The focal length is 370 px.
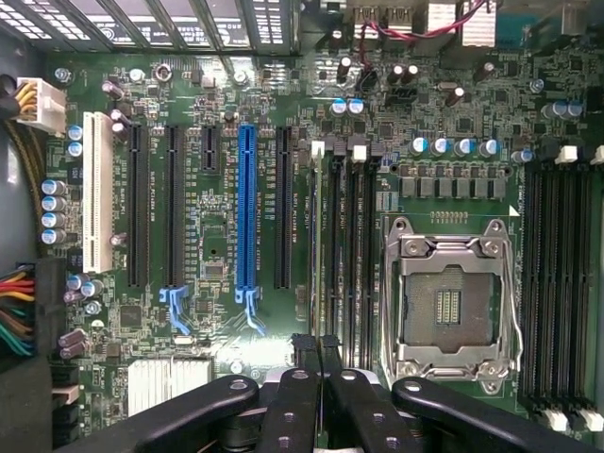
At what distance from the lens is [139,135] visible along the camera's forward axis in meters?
0.204

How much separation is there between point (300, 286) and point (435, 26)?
0.507 ft

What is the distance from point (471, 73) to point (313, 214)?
4.88 inches

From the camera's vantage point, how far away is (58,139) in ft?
0.691

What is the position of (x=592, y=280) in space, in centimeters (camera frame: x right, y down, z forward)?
(17.3, 3.0, 21.9)

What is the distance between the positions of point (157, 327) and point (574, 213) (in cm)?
25.3

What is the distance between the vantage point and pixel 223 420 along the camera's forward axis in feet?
0.289

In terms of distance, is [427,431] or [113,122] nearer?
[427,431]

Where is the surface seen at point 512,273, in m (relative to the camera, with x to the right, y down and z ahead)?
(0.125, 0.025, 0.218)

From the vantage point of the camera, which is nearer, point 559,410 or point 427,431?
point 427,431

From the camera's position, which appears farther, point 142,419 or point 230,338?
point 230,338

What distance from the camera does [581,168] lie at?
0.667ft

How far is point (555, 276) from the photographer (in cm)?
21.9

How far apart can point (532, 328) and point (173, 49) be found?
26.3 centimetres

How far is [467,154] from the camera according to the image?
8.50 inches

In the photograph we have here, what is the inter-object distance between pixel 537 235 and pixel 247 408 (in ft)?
0.661

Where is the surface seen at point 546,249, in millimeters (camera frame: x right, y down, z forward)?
(144, 11, 216)

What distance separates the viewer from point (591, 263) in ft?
0.718

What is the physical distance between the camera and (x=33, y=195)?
207 millimetres

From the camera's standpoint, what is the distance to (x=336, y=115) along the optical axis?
0.698 feet

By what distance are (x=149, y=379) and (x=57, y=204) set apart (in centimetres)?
11.1
